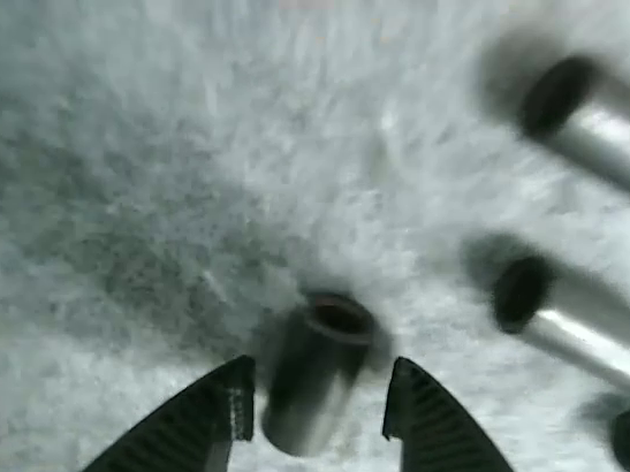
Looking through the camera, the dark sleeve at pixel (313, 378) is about 11.4 centimeters away.
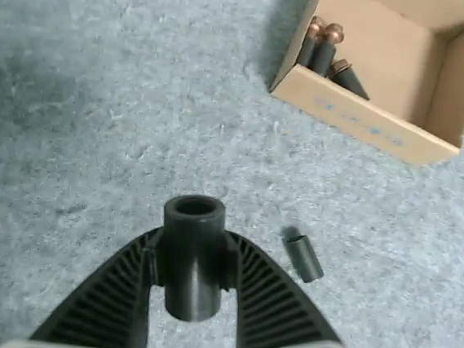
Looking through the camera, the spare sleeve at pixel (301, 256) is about 28.8 centimeters away.
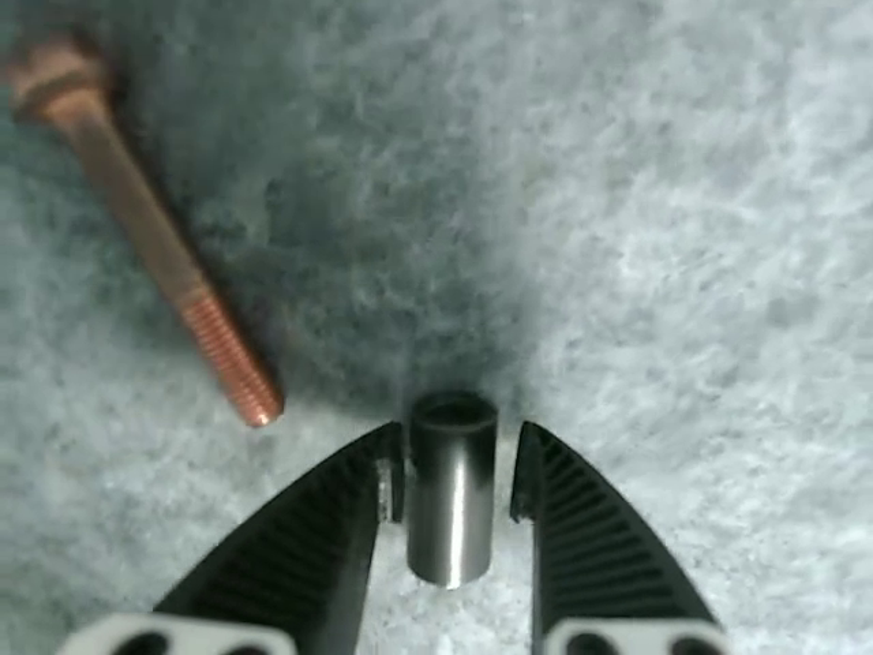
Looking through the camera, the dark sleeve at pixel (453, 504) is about 11.1 centimeters away.
